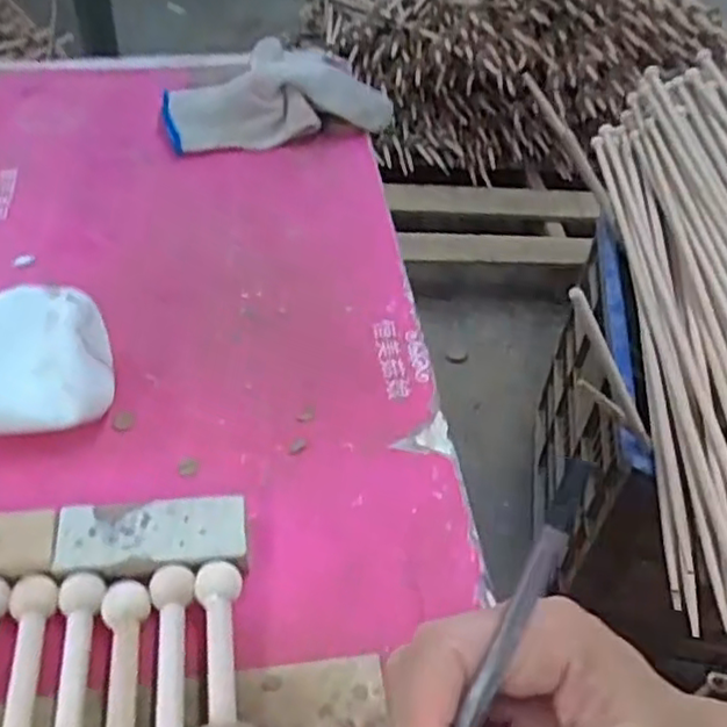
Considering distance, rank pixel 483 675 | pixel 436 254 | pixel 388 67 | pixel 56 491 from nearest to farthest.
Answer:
pixel 483 675 < pixel 56 491 < pixel 436 254 < pixel 388 67

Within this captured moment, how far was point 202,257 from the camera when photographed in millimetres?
492

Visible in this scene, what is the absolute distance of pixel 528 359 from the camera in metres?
1.334

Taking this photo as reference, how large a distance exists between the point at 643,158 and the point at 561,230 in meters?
0.497

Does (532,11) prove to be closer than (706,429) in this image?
No

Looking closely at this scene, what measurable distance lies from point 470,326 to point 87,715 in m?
1.132

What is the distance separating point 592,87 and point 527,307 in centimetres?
43.3

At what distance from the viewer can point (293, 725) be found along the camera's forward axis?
0.302m

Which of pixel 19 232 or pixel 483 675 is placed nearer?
pixel 483 675

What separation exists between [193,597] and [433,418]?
15.3 centimetres

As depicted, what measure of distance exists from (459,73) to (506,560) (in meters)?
0.912

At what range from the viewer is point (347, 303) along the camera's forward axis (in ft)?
1.522

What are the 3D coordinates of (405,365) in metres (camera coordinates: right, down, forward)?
(0.024, 0.001, 0.433)

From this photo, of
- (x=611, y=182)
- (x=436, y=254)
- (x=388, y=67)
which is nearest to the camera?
(x=611, y=182)

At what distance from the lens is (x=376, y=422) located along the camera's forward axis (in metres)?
0.407

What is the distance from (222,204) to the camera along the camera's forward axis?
52.4cm

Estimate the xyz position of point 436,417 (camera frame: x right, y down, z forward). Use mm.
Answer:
(38, 29, 408)

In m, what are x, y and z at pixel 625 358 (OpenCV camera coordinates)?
(0.275, -0.005, 0.812)

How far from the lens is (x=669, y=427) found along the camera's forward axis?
27.78 inches

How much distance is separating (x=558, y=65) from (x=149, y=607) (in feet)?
4.462

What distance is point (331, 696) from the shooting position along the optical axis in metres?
0.311

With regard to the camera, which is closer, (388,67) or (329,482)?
(329,482)

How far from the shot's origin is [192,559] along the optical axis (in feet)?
1.095
